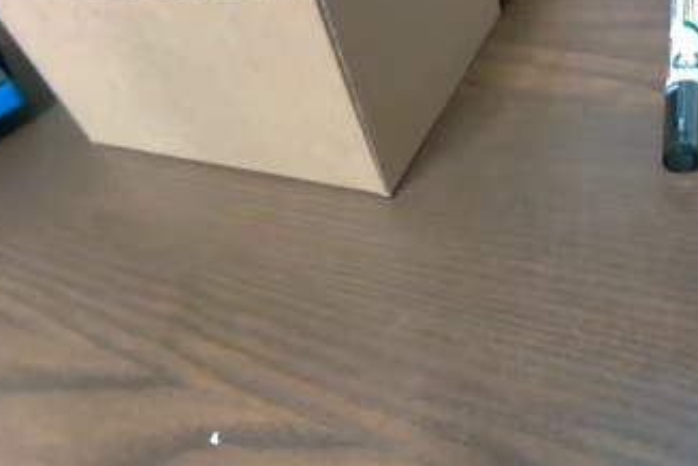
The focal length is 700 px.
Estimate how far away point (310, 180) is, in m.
0.309
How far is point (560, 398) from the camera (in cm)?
22.4
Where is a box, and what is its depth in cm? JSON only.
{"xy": [242, 43], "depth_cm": 24.9}
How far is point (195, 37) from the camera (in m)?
0.258
